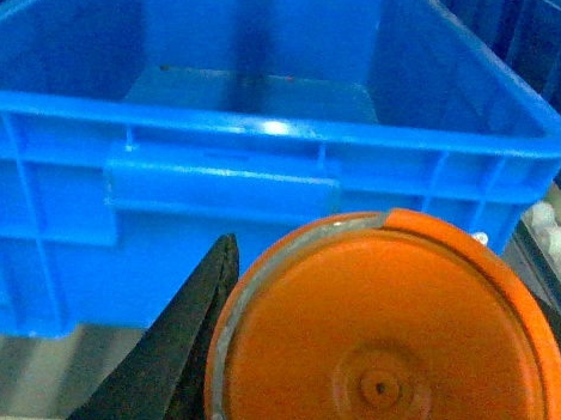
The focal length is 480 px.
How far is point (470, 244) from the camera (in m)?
0.066
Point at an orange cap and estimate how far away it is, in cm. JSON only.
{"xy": [386, 329], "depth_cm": 6.2}
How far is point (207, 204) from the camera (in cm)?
20.8
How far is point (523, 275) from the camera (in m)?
0.354
